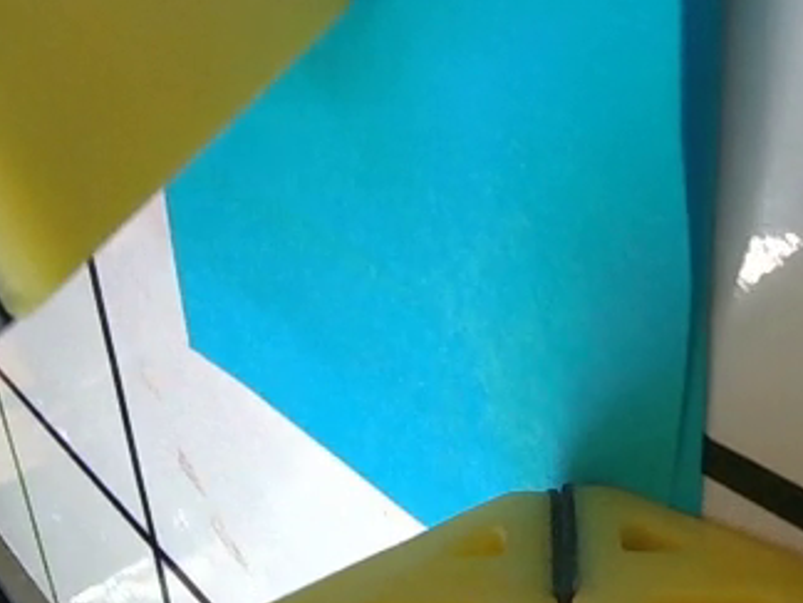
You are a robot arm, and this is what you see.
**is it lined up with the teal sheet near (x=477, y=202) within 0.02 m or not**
no

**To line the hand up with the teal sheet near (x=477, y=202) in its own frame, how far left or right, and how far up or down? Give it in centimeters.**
Shift 0.8 cm left and 3.1 cm up.

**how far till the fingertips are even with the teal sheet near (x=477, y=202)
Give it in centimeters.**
Around 1.1 cm forward.

